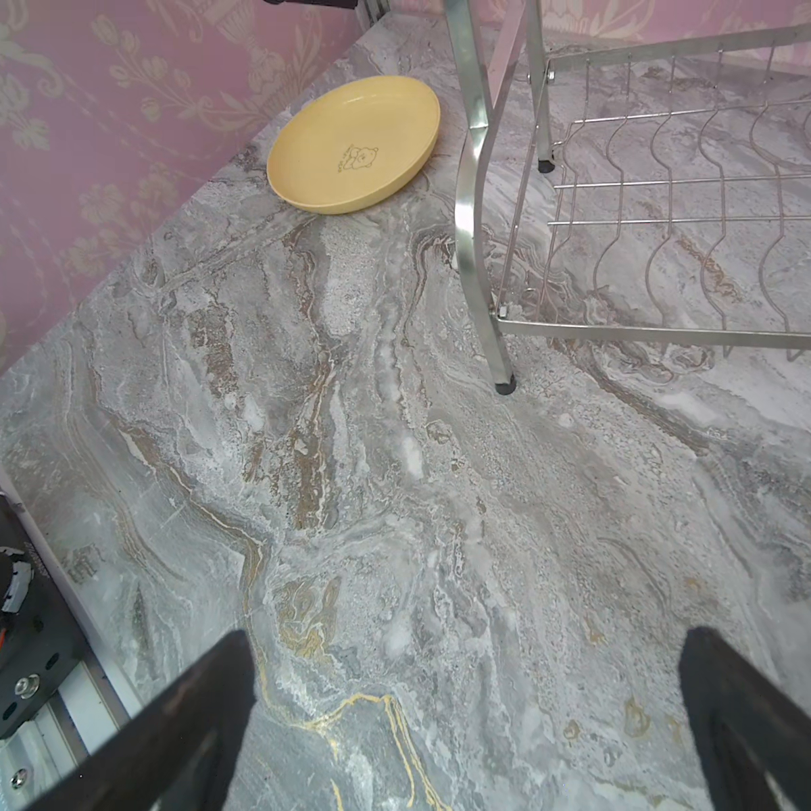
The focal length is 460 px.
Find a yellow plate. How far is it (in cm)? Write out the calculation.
Location: (354, 145)
Endpoints: (275, 193), (438, 99)
Apparent span = √((438 − 275)² + (193 − 99)²) = 188 px
Actual span ≈ 20.0 cm
Distance = focal length × actual span / apparent span = 460 × 20.0 / 188 = 48.9 cm
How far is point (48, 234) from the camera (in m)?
0.54
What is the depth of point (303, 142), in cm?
53.4
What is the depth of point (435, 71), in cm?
56.7
